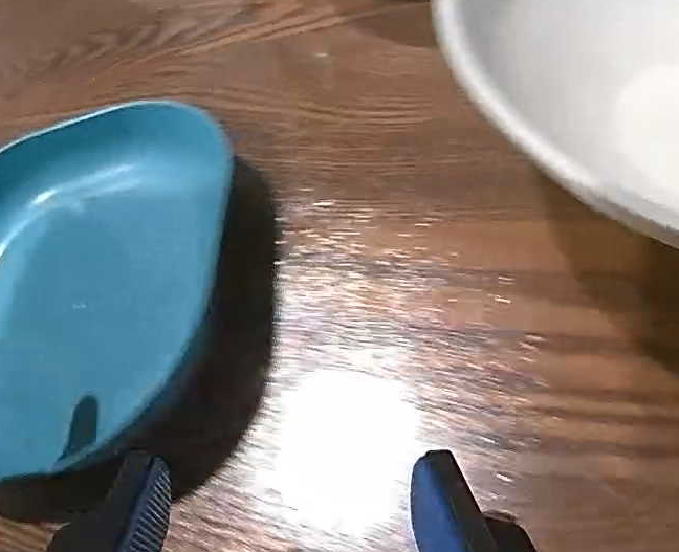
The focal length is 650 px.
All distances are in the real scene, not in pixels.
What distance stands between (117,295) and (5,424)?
0.058m

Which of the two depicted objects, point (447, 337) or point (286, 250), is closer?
point (447, 337)

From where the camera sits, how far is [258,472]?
0.163m

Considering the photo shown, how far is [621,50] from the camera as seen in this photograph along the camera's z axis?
176mm

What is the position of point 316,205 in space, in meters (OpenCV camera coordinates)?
(-0.007, -0.022, 0.199)

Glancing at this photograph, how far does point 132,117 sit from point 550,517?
18.1 centimetres

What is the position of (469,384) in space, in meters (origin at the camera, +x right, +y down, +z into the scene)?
(0.033, 0.027, 0.159)

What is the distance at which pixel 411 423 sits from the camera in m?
0.159

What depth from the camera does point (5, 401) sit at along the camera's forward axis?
0.636ft

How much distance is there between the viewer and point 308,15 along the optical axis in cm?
24.7

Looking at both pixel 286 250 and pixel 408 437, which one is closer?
pixel 408 437

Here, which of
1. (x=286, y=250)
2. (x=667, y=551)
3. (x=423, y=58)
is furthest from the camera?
(x=423, y=58)

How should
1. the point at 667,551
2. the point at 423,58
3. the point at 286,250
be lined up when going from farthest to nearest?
the point at 423,58 > the point at 286,250 > the point at 667,551

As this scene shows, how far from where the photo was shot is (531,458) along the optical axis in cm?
14.6

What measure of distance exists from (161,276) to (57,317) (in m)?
0.042

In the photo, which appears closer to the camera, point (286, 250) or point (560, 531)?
point (560, 531)

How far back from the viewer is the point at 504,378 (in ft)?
0.516

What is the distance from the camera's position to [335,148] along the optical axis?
20.8 cm

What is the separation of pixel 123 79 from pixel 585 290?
20.9 cm

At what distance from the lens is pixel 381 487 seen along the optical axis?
0.153 meters

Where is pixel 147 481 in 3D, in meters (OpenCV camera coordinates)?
(-0.033, 0.035, 0.104)

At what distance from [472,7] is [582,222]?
0.214 feet

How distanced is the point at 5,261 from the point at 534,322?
0.187 meters
